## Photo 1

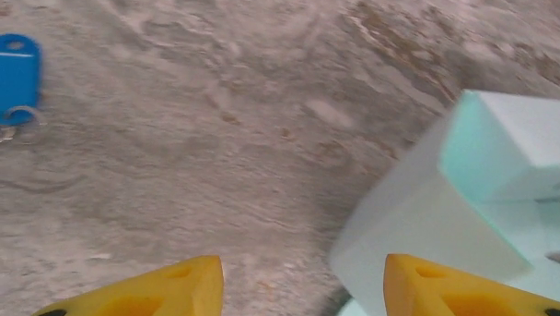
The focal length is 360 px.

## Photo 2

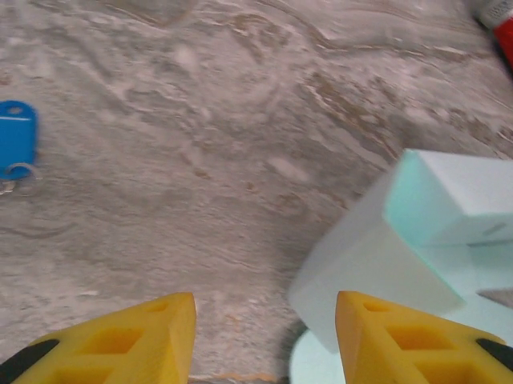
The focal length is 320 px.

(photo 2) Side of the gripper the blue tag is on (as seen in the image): left
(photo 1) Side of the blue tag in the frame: left.
